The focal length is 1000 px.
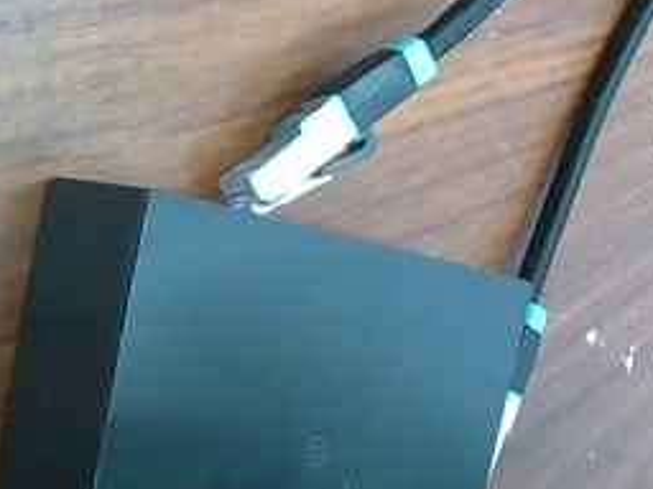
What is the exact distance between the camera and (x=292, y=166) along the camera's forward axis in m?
0.174

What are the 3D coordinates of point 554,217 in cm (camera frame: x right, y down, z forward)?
(5.4, -0.6, 24.8)

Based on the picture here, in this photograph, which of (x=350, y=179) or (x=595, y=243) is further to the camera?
(x=595, y=243)

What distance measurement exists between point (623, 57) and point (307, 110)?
11.5 centimetres

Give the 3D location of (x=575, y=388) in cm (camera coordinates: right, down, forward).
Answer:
(6.7, 3.9, 27.7)

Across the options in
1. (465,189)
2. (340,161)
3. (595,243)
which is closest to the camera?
(340,161)

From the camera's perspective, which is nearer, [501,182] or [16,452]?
[16,452]

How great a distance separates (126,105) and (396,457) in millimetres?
78

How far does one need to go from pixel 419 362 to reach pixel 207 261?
0.180 ft

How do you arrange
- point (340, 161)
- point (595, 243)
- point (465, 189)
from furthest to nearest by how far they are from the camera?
point (595, 243), point (465, 189), point (340, 161)

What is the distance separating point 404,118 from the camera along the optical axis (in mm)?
209

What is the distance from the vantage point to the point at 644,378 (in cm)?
30.6

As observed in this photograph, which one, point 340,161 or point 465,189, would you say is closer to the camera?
point 340,161

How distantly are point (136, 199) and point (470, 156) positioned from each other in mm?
110

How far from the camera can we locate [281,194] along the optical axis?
17.6 cm

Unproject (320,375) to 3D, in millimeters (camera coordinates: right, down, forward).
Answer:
(-1, 21, 161)

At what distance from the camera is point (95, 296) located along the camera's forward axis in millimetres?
136

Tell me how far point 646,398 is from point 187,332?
20.8 cm

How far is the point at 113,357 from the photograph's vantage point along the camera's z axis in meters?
0.131

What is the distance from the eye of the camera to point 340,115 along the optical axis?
6.92 inches

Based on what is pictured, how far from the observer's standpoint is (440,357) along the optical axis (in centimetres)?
18.4

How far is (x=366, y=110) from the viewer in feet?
0.589
